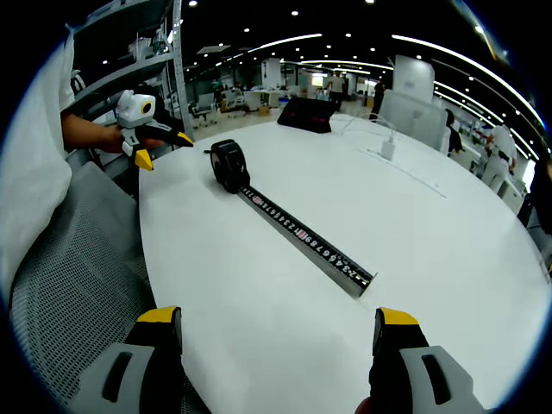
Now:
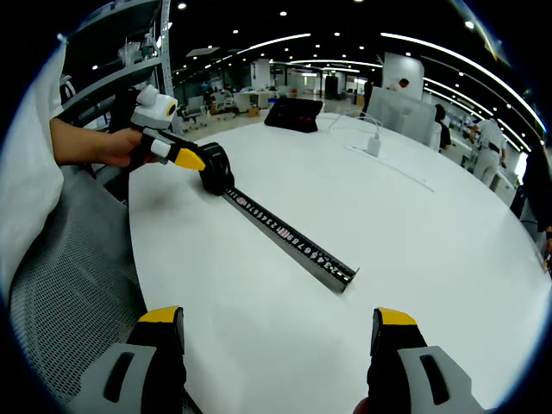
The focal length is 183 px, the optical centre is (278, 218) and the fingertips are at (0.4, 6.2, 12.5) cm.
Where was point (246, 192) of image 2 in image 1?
[262, 191]
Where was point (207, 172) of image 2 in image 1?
[222, 170]
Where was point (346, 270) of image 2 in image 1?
[364, 274]
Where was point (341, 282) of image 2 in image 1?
[359, 286]
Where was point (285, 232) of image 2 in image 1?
[303, 234]
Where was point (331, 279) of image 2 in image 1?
[349, 283]
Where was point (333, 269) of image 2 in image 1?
[351, 273]
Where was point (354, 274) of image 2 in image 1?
[372, 278]
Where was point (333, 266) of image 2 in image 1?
[351, 269]
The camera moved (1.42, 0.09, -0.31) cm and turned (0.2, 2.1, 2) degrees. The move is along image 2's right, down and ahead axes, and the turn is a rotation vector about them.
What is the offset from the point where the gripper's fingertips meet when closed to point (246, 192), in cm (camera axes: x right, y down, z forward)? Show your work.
Same point in image 1: (262, 191)
Lens distortion: small
Without the rotation = (262, 191) rotated by (-0.2, -2.1, -2) degrees = (254, 192)
Shift in x = 254 - 246 = 8 px, too small to triangulate
Depth by eye: about 30.5 cm
Right of the camera = (x - centre x) * depth / focal length = (246 - 278) * 30.5 / 183 = -5.3 cm
Down from the camera = (y - centre y) * depth / focal length = (192 - 218) * 30.5 / 183 = -4.3 cm
From the fingertips = (right, down, depth) - fingertips = (-5.3, -4.3, 30.5) - (0.4, 6.2, 12.5) = (-5.7, -10.5, 18.0) cm
If I closed now, would that point be between the fingertips? no
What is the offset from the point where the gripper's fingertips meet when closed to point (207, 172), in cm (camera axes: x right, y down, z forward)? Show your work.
Same point in image 1: (222, 170)
Lens distortion: small
Without the rotation = (222, 170) rotated by (-0.2, -2.1, -2) degrees = (213, 172)
Shift in x = 213 - 207 = 6 px, too small to triangulate
Depth by eye: about 30.3 cm
Right of the camera: about -12.6 cm
Down from the camera: about -8.2 cm
From the fingertips = (right, down, depth) - fingertips = (-12.6, -8.2, 30.3) - (0.4, 6.2, 12.5) = (-13.0, -14.4, 17.8) cm
If I closed now, would that point be between the fingertips? no
